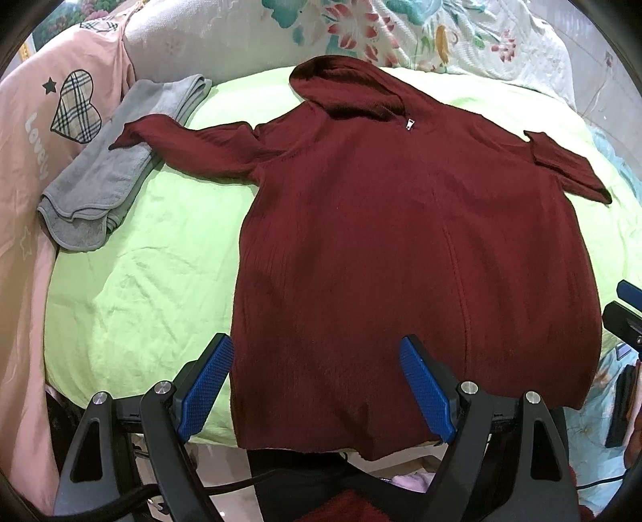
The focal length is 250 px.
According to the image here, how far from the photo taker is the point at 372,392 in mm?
164

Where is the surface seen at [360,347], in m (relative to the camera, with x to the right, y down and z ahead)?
(0.034, 0.060, 0.178)

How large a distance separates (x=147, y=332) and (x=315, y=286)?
0.182 metres

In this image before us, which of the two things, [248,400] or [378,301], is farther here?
[378,301]

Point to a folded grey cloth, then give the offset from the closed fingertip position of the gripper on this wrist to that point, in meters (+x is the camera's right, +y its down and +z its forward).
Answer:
(116, 160), offset (-0.388, -0.245, 0.197)

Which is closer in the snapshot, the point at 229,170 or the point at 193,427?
the point at 193,427

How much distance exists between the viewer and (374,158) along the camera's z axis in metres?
0.294

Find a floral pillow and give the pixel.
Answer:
[401,32]

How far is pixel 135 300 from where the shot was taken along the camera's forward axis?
0.224 m

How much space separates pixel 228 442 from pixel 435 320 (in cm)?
20.7

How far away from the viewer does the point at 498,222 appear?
8.87 inches

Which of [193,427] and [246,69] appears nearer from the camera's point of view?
[193,427]

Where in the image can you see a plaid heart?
[59,120]

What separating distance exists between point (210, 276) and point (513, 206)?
367 millimetres

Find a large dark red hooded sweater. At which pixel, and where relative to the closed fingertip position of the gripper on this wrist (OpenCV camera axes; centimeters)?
(401,240), offset (8.0, -6.0, 8.9)

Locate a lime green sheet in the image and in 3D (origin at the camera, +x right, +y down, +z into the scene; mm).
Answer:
(140, 261), at (-218, -8, 250)

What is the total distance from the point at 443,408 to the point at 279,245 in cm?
17.4

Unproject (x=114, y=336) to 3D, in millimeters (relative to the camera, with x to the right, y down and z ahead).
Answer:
(-228, 77, 203)

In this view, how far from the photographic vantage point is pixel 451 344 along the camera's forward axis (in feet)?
0.548

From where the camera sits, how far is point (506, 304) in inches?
6.99

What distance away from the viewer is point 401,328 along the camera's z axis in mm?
180

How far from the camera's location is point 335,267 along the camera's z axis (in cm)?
21.1
